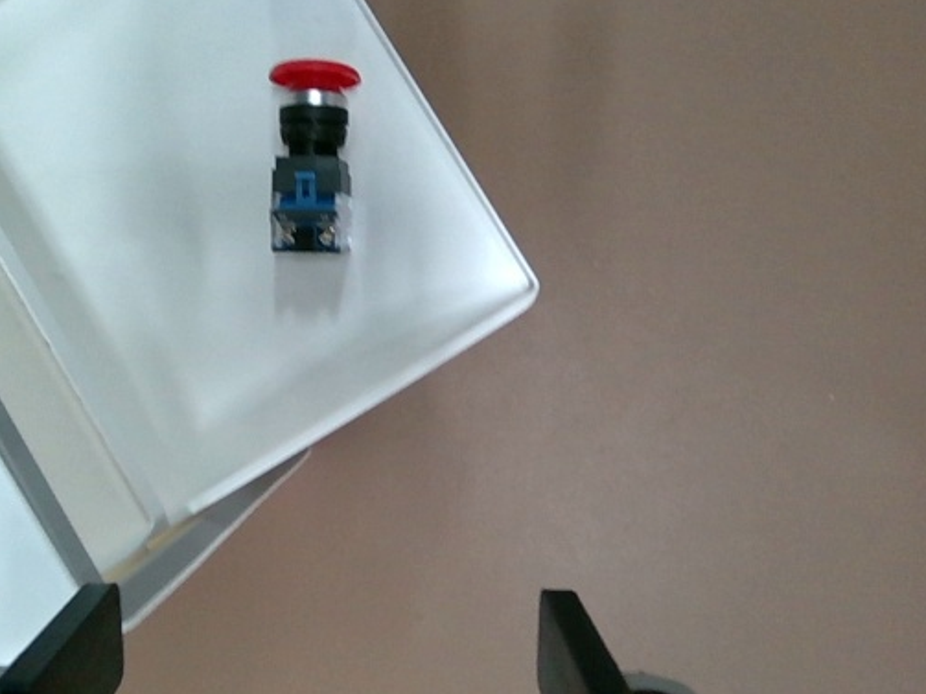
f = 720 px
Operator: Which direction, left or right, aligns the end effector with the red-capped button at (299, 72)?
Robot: left
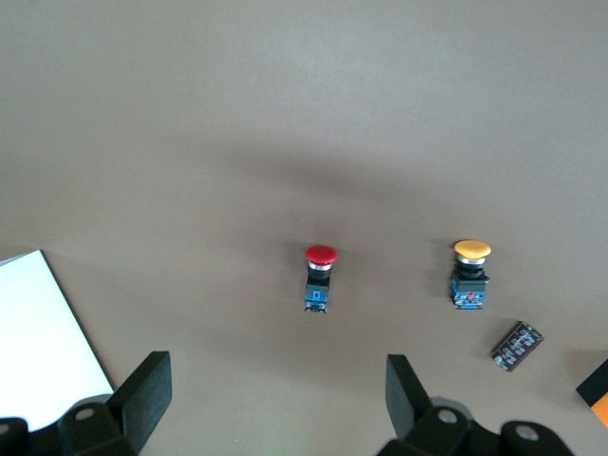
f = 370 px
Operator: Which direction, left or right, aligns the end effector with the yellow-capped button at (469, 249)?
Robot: right
